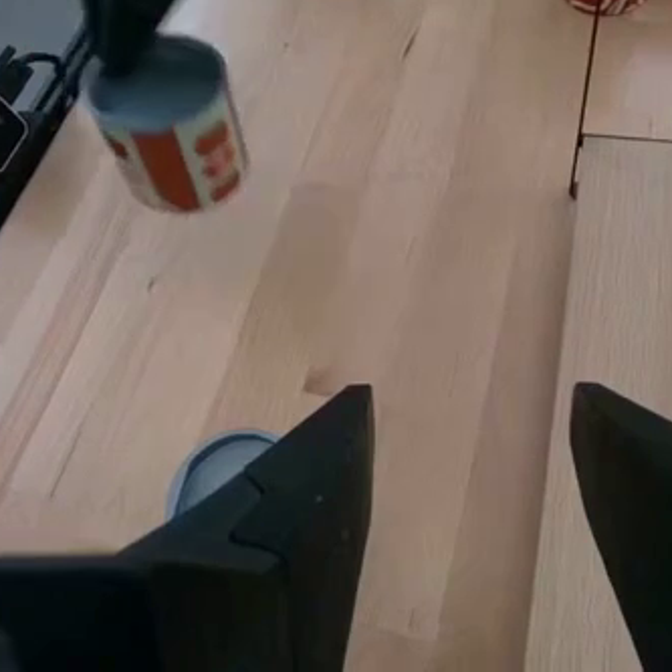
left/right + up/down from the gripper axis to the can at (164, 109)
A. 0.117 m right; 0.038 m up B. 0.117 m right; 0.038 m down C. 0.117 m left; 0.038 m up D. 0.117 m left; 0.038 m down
C.
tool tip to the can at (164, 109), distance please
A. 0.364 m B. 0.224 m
B.
